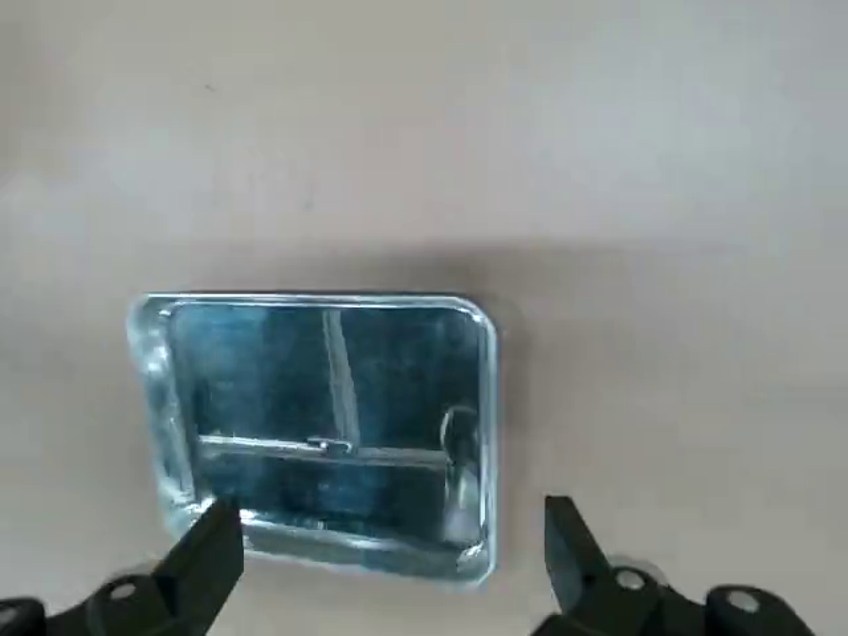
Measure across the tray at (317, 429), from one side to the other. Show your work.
Physical size: about 20.1 cm
Opposite edges: (313, 294), (313, 561)
Size in pixels = 561 - 294 = 267 px
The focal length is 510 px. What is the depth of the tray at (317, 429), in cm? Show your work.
Distance from the camera = focal length * physical size / size in pixels = 510 * 20.1 / 267 = 38.4 cm
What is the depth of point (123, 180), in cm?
37.3
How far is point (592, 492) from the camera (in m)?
0.342
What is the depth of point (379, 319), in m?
0.344
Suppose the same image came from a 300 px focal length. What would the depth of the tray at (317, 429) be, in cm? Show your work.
Distance from the camera = focal length * physical size / size in pixels = 300 * 20.1 / 267 = 22.6 cm
